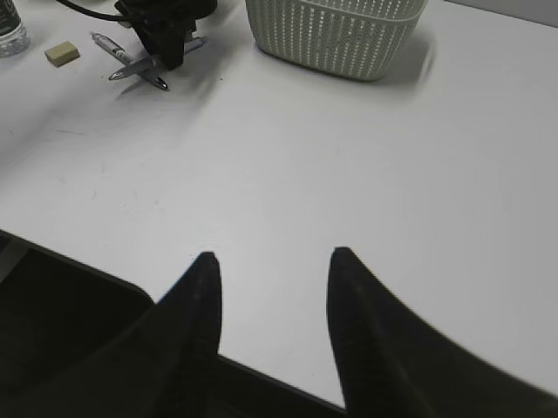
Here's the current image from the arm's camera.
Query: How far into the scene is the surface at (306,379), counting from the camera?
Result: 12.7 inches
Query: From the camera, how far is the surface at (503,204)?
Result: 16.6 inches
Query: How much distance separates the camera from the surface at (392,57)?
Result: 19.4 inches
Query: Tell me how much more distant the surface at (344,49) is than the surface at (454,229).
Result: 3.3 inches
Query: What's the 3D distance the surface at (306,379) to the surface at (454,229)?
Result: 7.7 inches
